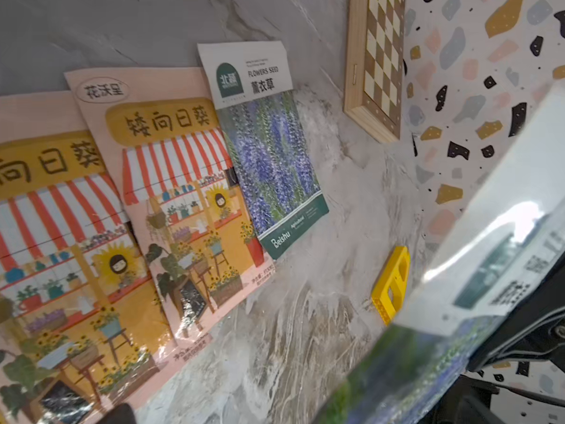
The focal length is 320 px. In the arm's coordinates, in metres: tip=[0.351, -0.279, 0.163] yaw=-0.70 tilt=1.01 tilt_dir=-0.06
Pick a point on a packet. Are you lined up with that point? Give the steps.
Packet: at (148, 111)
Where the gripper would land if lowered straight down: (104, 341)
Error right in the picture ≈ 0.020 m
Error up in the picture ≈ 0.133 m
Picture right, in the arm's axes = (cos(yaw), sin(yaw)) = (cos(-0.70), sin(-0.70)) = (0.765, -0.644)
Picture up, in the arm's axes = (-sin(yaw), cos(yaw)) = (0.644, 0.765)
Move = error right * picture right + error up * picture up = 0.020 * (0.765, -0.644) + 0.133 * (0.644, 0.765) = (0.101, 0.089) m
Goal = tip + move = (0.351, -0.279) + (0.101, 0.089) = (0.452, -0.190) m
Length of the move = sqrt(0.101^2 + 0.089^2) = 0.135 m
Lined up (within 0.02 m)? 0.135 >= 0.02, so no
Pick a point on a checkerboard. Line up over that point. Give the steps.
Checkerboard: at (377, 60)
Where the gripper would land if lowered straight down: (104, 341)
Error right in the picture ≈ 0.300 m
Error up in the picture ≈ 0.282 m
Picture right, in the arm's axes = (cos(yaw), sin(yaw)) = (cos(-0.70), sin(-0.70)) = (0.765, -0.644)
Picture up, in the arm's axes = (-sin(yaw), cos(yaw)) = (0.644, 0.765)
Move = error right * picture right + error up * picture up = 0.300 * (0.765, -0.644) + 0.282 * (0.644, 0.765) = (0.411, 0.023) m
Goal = tip + move = (0.351, -0.279) + (0.411, 0.023) = (0.762, -0.256) m
Length of the move = sqrt(0.411^2 + 0.023^2) = 0.412 m
Lined up already (within 0.02 m)? 0.412 >= 0.02, so no
